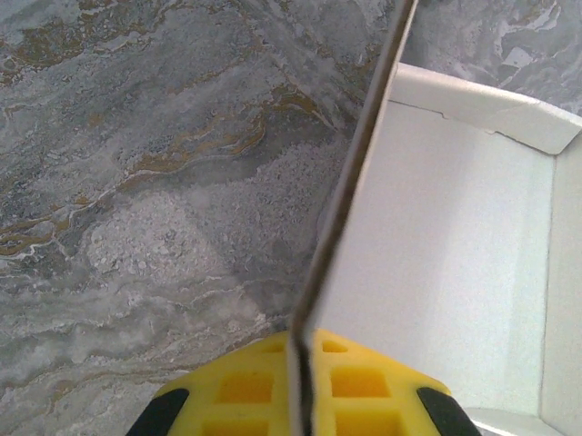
**Question:** I'm checking: the spot at column 443, row 395 further than 100 millimetres from the camera? (Y/N)
**Answer:** N

**Question:** Along the viewing direction, how far away is the spot at column 321, row 367?
**Answer:** 70 millimetres

**Question:** Is the spot at column 125, row 203 or is the spot at column 522, row 280 the farther one from the camera?
**Answer:** the spot at column 522, row 280

